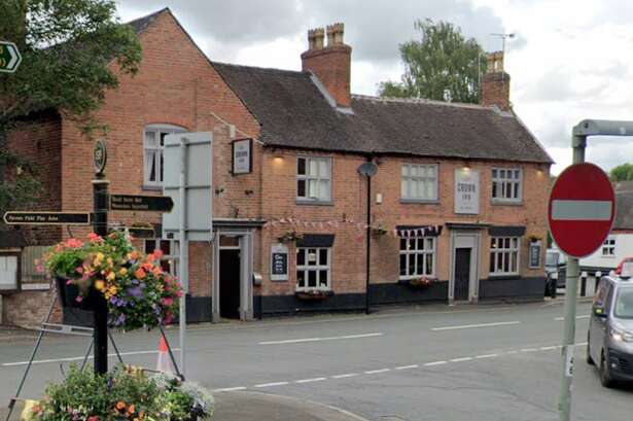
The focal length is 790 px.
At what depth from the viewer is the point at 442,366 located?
14508 mm

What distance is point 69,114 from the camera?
19812 mm

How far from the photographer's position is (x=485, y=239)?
30.0 meters

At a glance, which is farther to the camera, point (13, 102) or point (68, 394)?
point (13, 102)

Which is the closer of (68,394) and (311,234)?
(68,394)

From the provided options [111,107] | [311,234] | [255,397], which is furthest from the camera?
[311,234]

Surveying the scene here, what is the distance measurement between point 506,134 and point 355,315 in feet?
37.4

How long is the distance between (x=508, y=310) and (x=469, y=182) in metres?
4.97

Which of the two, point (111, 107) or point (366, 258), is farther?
point (366, 258)

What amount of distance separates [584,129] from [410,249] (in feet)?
73.6

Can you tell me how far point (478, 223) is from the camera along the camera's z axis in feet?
97.2

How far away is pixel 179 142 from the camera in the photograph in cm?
883

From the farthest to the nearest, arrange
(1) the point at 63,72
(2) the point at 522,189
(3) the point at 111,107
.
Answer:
(2) the point at 522,189, (3) the point at 111,107, (1) the point at 63,72

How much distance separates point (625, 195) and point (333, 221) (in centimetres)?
3819

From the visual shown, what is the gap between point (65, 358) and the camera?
573 inches

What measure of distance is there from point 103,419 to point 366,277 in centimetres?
2053

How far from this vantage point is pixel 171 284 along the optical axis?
22.3ft

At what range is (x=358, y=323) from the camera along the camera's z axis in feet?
75.2

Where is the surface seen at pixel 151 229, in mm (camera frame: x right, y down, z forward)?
(-1606, 181, 7691)

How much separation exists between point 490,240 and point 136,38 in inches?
651

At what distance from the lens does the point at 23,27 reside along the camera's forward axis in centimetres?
1683

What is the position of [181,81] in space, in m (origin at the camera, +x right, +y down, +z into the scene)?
(-3.86, -3.68, 22.56)

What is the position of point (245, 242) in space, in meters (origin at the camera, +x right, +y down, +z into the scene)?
(-2.16, 0.97, 23.97)
